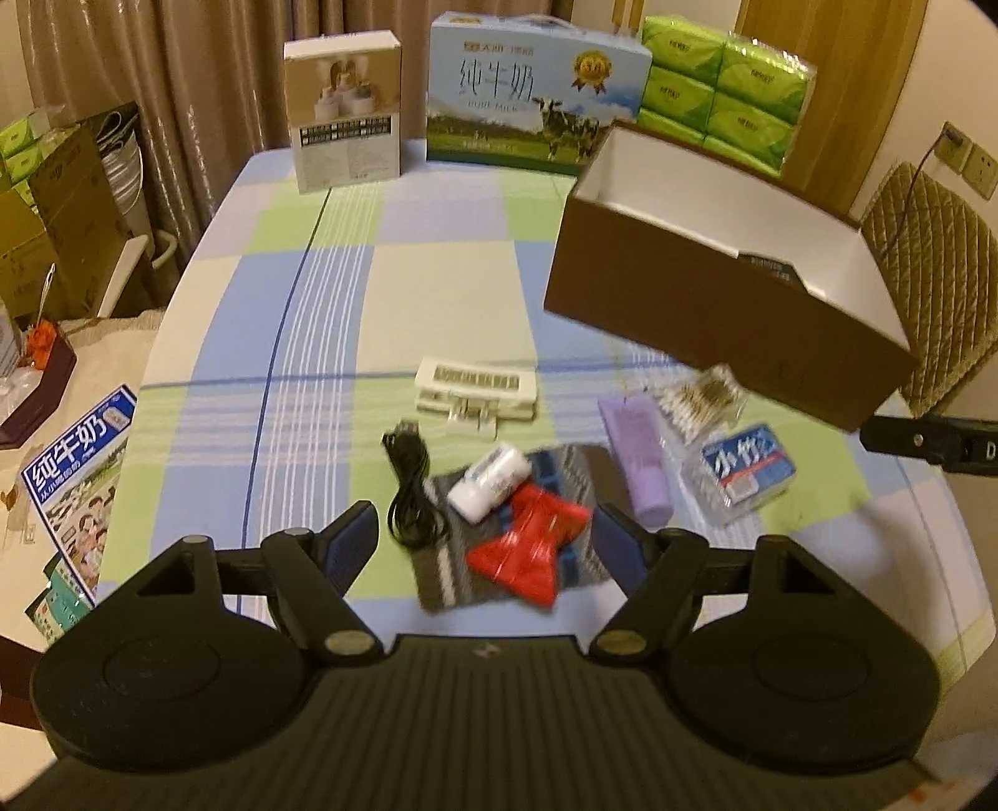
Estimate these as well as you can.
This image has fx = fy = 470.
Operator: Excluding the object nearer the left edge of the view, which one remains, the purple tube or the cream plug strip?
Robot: The purple tube
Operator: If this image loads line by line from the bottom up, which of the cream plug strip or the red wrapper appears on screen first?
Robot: The red wrapper
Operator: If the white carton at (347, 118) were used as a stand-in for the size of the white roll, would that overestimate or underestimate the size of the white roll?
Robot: Overestimate
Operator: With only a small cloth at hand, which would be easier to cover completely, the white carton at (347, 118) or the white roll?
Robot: The white roll
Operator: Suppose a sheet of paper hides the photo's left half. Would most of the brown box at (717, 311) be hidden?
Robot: No
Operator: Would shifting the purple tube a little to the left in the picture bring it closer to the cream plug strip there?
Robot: Yes
